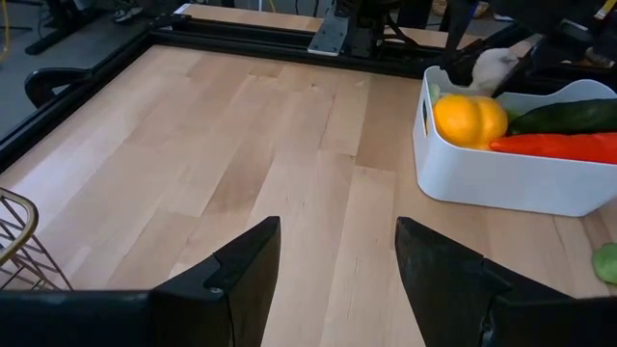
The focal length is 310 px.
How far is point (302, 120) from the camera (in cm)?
40.8
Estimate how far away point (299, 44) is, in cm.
52.0
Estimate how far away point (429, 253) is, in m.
0.080
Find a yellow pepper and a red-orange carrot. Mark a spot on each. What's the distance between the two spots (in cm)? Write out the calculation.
Yellow pepper: at (469, 116), depth ~ 28.0 cm
Red-orange carrot: at (592, 147), depth ~ 26.4 cm
Offset across the image ~ 10.2 cm
Depth offset = 28.0 - 26.4 = 1.6 cm
Distance = sqrt(offset across the image**2 + depth offset**2) = sqrt(10.2**2 + 1.6**2) = 10.3 cm
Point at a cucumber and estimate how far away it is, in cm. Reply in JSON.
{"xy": [581, 117], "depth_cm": 28.0}
